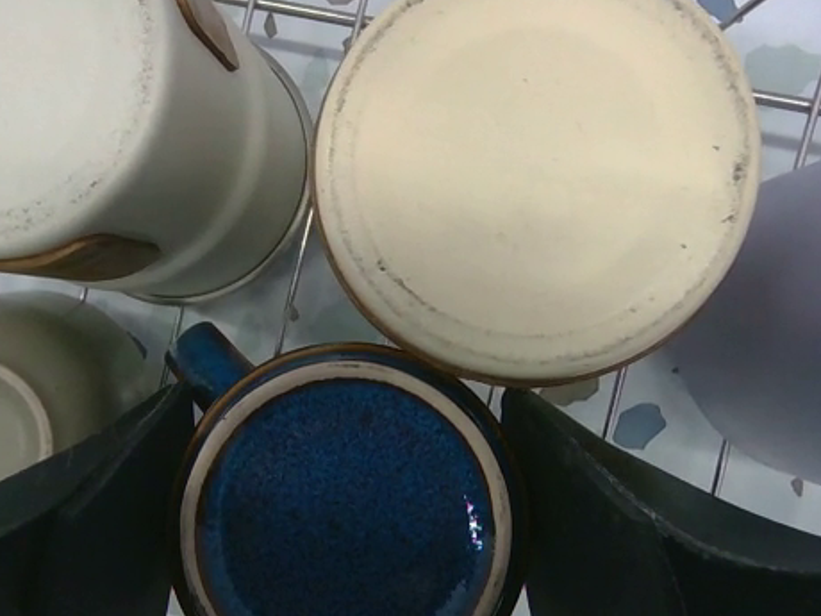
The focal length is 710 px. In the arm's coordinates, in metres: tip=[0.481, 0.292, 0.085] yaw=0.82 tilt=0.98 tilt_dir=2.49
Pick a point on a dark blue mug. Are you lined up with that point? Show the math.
Dark blue mug: at (350, 509)
Going straight down, the gripper lands at: (348, 404)
Gap right in the picture: about 0.007 m
Gap up in the picture: about -0.015 m
Picture right, in the arm's axes = (cos(yaw), sin(yaw)) = (cos(0.82), sin(0.82)) = (0.682, 0.731)
Picture up, in the arm's axes = (-sin(yaw), cos(yaw)) = (-0.731, 0.682)
Move = gap right * picture right + gap up * picture up = 0.007 * (0.682, 0.731) + (-0.015) * (-0.731, 0.682) = (0.016, -0.005) m
Target = tip + move = (0.481, 0.292) + (0.016, -0.005) = (0.497, 0.287) m
Distance to move = sqrt(0.016^2 + (-0.005)^2) = 0.017 m
Lined up (within 0.02 m)? 0.017 < 0.02, so yes
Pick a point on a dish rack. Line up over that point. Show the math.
Dish rack: at (814, 111)
Going straight down, the gripper lands at: (348, 404)
Gap right in the picture: about 0.113 m
Gap up in the picture: about 0.073 m
Picture right, in the arm's axes = (cos(yaw), sin(yaw)) = (cos(0.82), sin(0.82)) = (0.682, 0.731)
Picture up, in the arm's axes = (-sin(yaw), cos(yaw)) = (-0.731, 0.682)
Move = gap right * picture right + gap up * picture up = 0.113 * (0.682, 0.731) + 0.073 * (-0.731, 0.682) = (0.024, 0.132) m
Target = tip + move = (0.481, 0.292) + (0.024, 0.132) = (0.505, 0.424) m
Distance to move = sqrt(0.024^2 + 0.132^2) = 0.134 m
Lined up before the move (within 0.02 m)? 0.134 >= 0.02, so no
